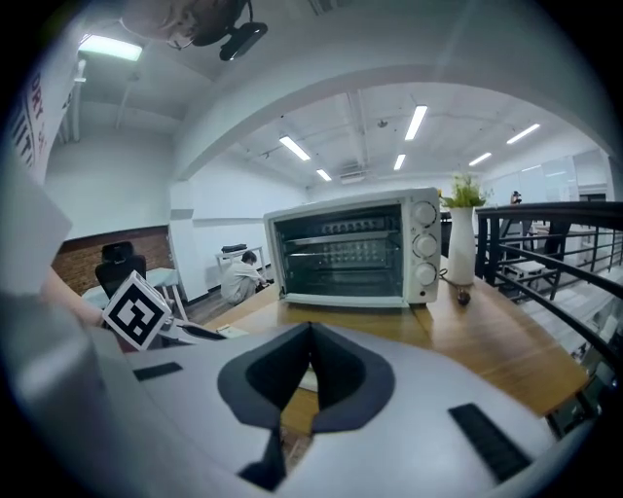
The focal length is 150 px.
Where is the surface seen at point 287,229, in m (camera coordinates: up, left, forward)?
(0.055, 0.073, 0.391)

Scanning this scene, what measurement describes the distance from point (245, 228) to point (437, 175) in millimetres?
6658

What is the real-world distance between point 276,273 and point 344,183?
6.01m

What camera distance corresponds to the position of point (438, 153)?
3.65 m

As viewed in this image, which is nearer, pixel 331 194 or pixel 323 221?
pixel 323 221

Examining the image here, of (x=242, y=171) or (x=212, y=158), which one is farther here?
(x=242, y=171)

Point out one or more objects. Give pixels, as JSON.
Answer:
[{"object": "oven", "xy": [346, 248]}, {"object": "plant", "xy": [462, 244]}]

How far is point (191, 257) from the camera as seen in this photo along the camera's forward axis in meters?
2.17

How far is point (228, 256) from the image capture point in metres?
2.43

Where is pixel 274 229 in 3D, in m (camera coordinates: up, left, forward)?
(0.055, 0.107, 0.385)

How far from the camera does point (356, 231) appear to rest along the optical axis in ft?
1.13

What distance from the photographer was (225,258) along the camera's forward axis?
2.58 meters

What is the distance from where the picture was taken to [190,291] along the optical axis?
83.24 inches

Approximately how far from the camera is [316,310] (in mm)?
368

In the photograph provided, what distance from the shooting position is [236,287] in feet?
5.99

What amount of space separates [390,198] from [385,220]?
5.3 centimetres

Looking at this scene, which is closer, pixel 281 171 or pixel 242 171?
pixel 242 171

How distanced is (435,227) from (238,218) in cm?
368.9
